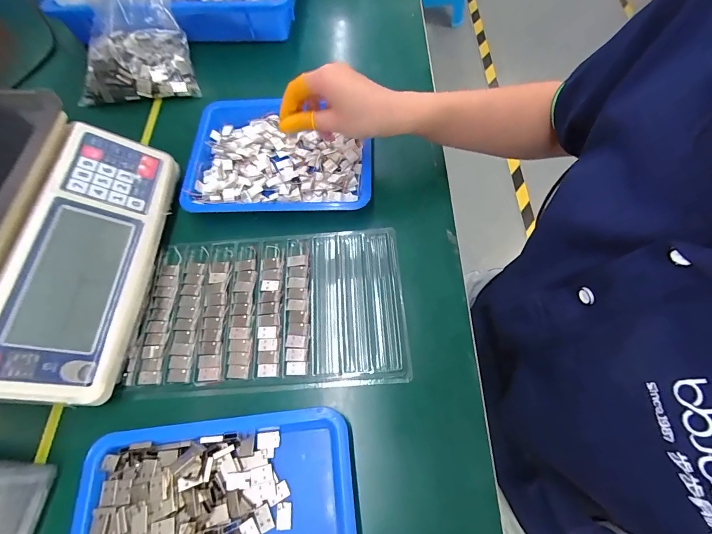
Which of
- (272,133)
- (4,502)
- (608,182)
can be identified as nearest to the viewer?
(608,182)

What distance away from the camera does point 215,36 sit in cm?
54.7

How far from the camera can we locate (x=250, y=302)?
0.36m

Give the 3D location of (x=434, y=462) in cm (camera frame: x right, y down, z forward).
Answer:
(7.5, 18.5, 33.4)

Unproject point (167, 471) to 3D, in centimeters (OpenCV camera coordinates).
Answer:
(-15.4, 16.7, 28.8)

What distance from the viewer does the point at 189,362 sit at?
0.34 meters

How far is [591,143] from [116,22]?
635mm

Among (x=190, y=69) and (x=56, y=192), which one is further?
(x=190, y=69)

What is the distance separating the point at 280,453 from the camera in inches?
11.86

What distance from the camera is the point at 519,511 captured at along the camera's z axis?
39.3 centimetres

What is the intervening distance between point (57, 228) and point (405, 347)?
1.138 ft

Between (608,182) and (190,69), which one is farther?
(190,69)

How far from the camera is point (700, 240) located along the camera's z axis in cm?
15.2

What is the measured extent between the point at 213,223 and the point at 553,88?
39.4 centimetres

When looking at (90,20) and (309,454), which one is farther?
(90,20)

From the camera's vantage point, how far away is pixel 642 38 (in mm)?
230

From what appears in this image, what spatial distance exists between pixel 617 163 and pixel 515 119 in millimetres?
176

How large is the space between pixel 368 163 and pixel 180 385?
0.993ft

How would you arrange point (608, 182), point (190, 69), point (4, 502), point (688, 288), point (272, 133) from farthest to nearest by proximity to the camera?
point (190, 69) > point (272, 133) > point (4, 502) > point (608, 182) > point (688, 288)

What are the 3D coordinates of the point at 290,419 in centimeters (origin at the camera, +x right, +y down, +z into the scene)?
(-5.5, 12.9, 29.6)

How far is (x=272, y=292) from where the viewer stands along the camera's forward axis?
1.189ft

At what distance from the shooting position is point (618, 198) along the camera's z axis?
20.2 centimetres

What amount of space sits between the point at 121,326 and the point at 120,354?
26mm
